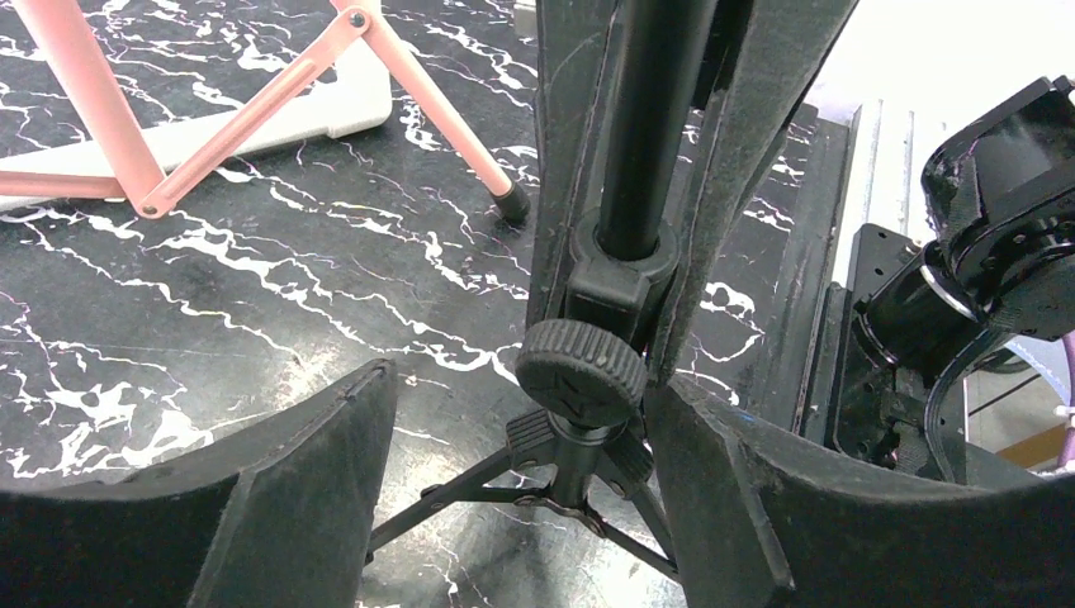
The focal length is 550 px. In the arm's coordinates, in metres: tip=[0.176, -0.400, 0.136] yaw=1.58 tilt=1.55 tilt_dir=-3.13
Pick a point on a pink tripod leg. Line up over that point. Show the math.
Pink tripod leg: pixel (76, 56)
Where the gripper would land: (518, 374)
Gap right in the image: about -0.178 m
Gap up in the image: about 0.132 m
Image right, in the arm's axes = (cos(yaw), sin(yaw)) = (cos(1.58), sin(1.58)) = (-0.009, 1.000)
Image up, in the arm's axes = (-sin(yaw), cos(yaw)) = (-1.000, -0.009)
Move = gap right * image right + gap up * image up = -0.178 * (-0.009, 1.000) + 0.132 * (-1.000, -0.009) = (-0.130, -0.179) m
Goal = tip + move = (0.176, -0.400) + (-0.130, -0.179) = (0.046, -0.579) m
Length of the move = sqrt((-0.130)^2 + (-0.179)^2) = 0.221 m
Lined up before the move (within 0.02 m)? 0.221 >= 0.02, so no
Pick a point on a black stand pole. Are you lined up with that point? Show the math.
Black stand pole: pixel (579, 366)
Where the gripper would land: (518, 374)
Gap right in the image: about 0.004 m
Gap up in the image: about -0.030 m
Image right, in the arm's axes = (cos(yaw), sin(yaw)) = (cos(1.58), sin(1.58)) = (-0.009, 1.000)
Image up, in the arm's axes = (-sin(yaw), cos(yaw)) = (-1.000, -0.009)
Move = gap right * image right + gap up * image up = 0.004 * (-0.009, 1.000) + (-0.030) * (-1.000, -0.009) = (0.030, 0.004) m
Goal = tip + move = (0.176, -0.400) + (0.030, 0.004) = (0.206, -0.396) m
Length of the move = sqrt(0.030^2 + 0.004^2) = 0.030 m
Lined up (within 0.02 m)? 0.030 >= 0.02, so no
